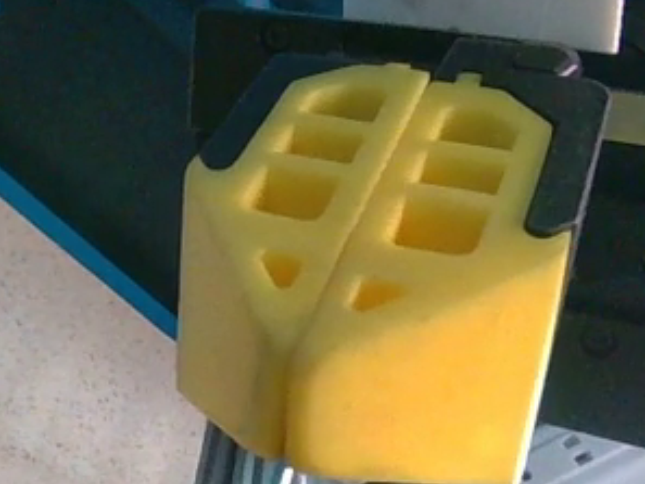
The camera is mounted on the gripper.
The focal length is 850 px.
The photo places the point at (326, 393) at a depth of 89mm.
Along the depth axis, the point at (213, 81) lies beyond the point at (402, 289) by 68mm.
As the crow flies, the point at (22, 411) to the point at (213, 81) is 367mm.
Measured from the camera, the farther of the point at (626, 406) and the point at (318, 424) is the point at (626, 406).
